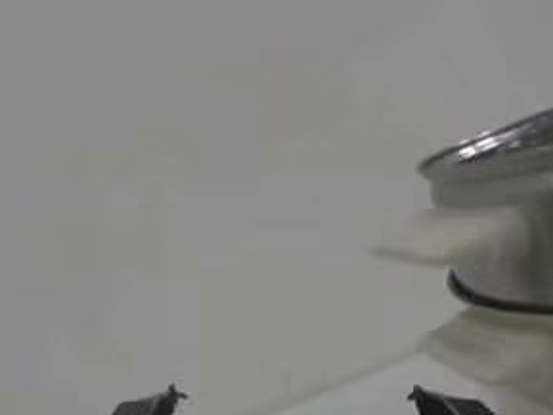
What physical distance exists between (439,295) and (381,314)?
0.069 meters

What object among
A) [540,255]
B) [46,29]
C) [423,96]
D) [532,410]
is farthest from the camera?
[423,96]

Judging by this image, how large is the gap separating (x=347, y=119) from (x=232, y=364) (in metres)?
0.289

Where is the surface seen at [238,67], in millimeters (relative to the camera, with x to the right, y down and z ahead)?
(-39, -139, 647)

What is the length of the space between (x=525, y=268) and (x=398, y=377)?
400 millimetres

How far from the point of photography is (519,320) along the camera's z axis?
290 millimetres

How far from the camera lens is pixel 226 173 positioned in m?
0.655

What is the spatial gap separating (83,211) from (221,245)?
0.474ft

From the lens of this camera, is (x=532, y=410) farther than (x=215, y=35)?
No

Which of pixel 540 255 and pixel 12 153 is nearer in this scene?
pixel 540 255

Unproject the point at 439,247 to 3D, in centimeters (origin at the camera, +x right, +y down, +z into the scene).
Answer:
(7.4, 1.9, 29.0)

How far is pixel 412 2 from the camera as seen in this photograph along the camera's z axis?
2.201ft

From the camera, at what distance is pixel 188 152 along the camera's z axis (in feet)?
2.122

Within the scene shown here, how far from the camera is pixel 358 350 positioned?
2.280 ft

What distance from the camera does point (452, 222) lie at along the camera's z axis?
301mm

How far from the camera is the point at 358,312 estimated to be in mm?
692

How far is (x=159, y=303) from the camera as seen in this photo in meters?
0.656

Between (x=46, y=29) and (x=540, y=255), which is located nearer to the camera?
(x=540, y=255)

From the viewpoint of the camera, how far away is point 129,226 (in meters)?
0.644

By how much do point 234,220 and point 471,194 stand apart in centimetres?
38.8

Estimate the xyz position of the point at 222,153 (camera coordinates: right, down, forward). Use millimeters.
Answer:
(-55, -54, 653)

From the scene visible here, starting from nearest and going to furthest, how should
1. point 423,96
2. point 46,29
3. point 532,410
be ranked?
point 532,410, point 46,29, point 423,96

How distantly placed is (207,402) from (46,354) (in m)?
0.178
